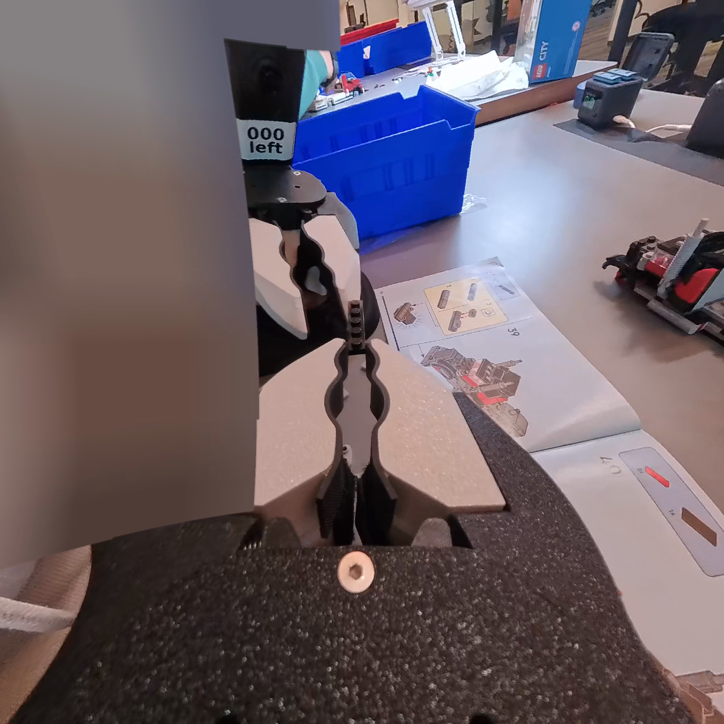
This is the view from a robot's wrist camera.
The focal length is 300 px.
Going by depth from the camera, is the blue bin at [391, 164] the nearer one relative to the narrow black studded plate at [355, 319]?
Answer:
No.
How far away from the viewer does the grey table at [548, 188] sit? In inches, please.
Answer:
The grey table at [548, 188] sits about 14.9 in away.
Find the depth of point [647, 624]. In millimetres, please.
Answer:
Somewhere near 123 mm.
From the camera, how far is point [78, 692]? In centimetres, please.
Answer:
Somewhere near 3.8 cm.
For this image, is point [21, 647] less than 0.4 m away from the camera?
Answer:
Yes.
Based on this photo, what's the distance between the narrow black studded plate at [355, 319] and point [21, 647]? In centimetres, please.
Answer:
They're about 24.8 cm apart.
